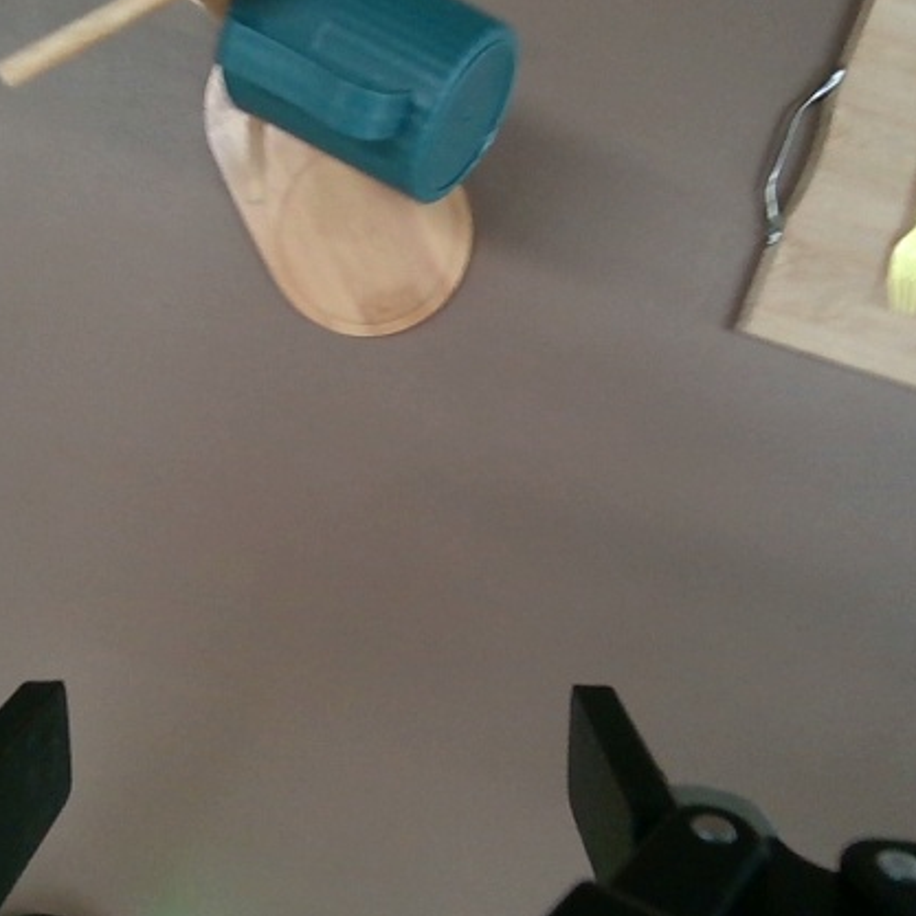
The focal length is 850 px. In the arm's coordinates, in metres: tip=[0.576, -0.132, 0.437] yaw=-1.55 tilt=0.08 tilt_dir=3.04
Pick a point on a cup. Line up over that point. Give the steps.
Cup: at (365, 62)
Spot straight below the gripper: (363, 394)
Offset right in the image ≈ 0.009 m
Offset up in the image ≈ 0.163 m
Image right, in the arm's axes = (cos(yaw), sin(yaw)) = (cos(-1.55), sin(-1.55)) = (0.021, -1.000)
Image up, in the arm's axes = (-sin(yaw), cos(yaw)) = (1.000, 0.021)
Move = offset right · image right + offset up · image up = 0.009 · (0.021, -1.000) + 0.163 · (1.000, 0.021) = (0.163, -0.006) m
Target = tip + move = (0.576, -0.132) + (0.163, -0.006) = (0.739, -0.138) m
Length of the move = √(0.163² + (-0.006)²) = 0.163 m
Lined up to begin with (within 0.02 m)? 0.163 ≥ 0.02, so no
